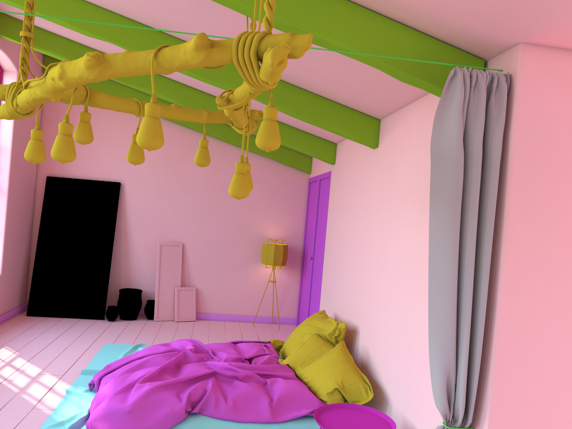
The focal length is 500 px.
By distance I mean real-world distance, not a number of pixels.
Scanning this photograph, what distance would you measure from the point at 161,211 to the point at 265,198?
5.84 ft

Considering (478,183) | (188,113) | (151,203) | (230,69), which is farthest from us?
(151,203)

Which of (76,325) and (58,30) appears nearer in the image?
(58,30)

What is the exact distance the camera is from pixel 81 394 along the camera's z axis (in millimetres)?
4691

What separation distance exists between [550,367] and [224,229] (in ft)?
20.6

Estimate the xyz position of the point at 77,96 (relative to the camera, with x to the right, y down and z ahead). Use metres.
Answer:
(-1.12, -0.66, 2.65)

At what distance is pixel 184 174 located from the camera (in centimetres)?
837

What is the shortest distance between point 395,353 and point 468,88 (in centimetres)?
230

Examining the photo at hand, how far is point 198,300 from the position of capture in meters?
8.45

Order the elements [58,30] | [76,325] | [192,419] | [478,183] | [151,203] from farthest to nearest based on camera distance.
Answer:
[151,203]
[76,325]
[58,30]
[192,419]
[478,183]

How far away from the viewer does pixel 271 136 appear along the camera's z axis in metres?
1.93

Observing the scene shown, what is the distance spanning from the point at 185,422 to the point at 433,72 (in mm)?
3156

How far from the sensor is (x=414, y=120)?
4.12 m

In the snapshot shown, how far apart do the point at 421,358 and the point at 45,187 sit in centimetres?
671

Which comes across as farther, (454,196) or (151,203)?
(151,203)

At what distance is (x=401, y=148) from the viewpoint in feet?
14.3

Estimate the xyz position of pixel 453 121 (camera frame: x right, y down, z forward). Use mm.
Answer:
(931, -548, 2748)

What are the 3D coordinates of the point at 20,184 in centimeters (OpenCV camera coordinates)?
(-398, -53, 741)

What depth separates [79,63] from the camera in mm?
1940

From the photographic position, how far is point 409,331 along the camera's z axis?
3.86 m

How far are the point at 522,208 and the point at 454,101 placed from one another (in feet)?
2.28

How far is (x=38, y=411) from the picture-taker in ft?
14.1

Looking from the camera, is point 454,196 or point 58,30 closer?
point 454,196
